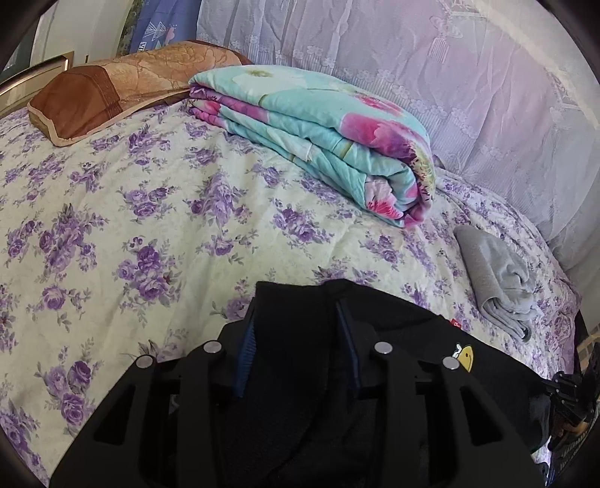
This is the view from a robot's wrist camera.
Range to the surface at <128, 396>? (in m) 0.047 metres.
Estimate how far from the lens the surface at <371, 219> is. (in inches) 10.9 inches.
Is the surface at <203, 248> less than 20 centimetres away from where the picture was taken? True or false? True.
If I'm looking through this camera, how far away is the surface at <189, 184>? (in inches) 8.0 inches.
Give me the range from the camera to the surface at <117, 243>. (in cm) 13.3 centimetres.
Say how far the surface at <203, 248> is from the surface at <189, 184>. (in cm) 8.5 centimetres.
